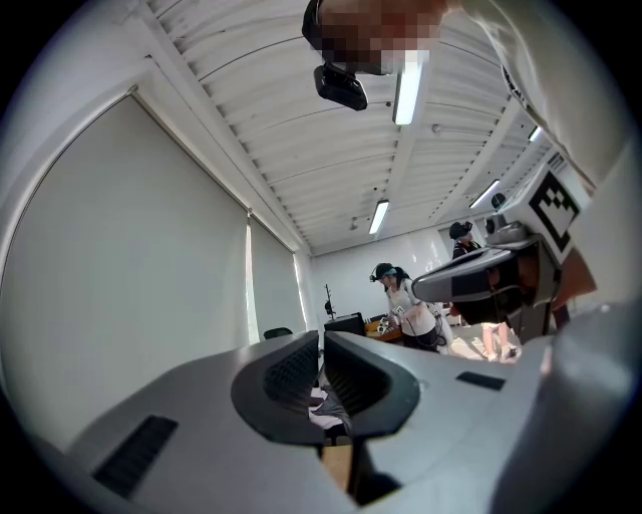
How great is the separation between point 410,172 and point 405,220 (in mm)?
1980

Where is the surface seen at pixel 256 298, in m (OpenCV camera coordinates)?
(-0.766, 0.485, 1.675)

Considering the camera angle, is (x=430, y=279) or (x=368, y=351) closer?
(x=368, y=351)

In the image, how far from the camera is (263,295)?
1.855 metres

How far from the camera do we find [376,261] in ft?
14.140

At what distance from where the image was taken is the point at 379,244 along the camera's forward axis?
4482mm

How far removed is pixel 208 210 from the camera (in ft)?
3.866

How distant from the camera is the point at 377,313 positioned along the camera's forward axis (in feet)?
12.683

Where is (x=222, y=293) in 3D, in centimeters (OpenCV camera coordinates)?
(-86.9, 31.7, 117.5)

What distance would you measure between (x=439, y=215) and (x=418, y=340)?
438.1 cm

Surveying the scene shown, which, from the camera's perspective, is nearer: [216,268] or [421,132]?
[216,268]

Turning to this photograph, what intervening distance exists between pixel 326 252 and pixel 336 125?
341.7 centimetres

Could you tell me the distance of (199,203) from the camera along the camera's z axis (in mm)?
1070

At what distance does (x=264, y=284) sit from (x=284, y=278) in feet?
2.540

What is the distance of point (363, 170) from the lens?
213.4cm

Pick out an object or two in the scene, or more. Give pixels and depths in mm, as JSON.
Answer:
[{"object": "ribbed white ceiling", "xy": [302, 130], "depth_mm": 1385}]

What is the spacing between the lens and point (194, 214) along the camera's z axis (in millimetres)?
1005

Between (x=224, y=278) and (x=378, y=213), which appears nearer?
(x=224, y=278)
